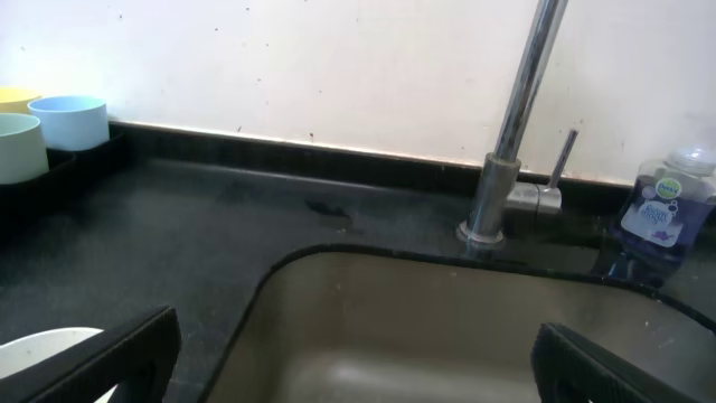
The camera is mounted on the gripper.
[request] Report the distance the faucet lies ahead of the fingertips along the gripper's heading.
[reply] 28.1 cm
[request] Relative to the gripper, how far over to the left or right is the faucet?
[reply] right 15.1 cm
